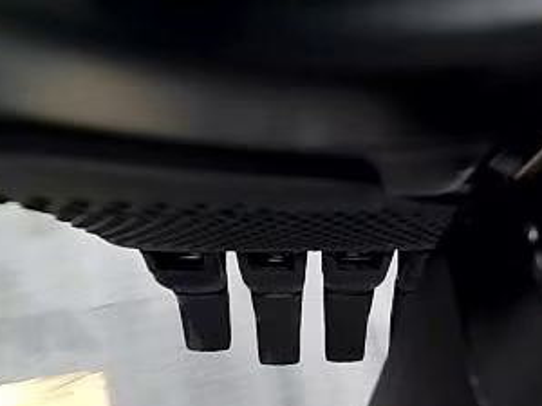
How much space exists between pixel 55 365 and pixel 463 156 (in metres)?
0.62

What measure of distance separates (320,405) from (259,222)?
1.924 feet

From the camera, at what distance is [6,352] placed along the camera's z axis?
601 millimetres

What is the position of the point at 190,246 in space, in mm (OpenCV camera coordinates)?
(-14, 8, 98)

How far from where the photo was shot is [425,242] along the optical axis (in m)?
0.09

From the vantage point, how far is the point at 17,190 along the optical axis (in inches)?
2.88

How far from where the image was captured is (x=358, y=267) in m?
0.12

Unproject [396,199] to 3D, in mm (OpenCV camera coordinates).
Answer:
(16, 0, 69)

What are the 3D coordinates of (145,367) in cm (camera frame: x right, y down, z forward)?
(-14.0, 18.3, 60.6)

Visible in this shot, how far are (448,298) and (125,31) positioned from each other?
0.04 meters

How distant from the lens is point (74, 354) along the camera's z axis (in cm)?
60.5

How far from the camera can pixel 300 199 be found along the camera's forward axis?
0.236ft

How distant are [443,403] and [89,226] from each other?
0.06 meters

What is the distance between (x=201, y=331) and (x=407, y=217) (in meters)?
0.10

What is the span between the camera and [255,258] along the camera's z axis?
116 mm

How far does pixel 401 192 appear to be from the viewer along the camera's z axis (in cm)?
6.6

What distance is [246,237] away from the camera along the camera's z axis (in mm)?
90

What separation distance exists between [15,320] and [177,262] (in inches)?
22.21
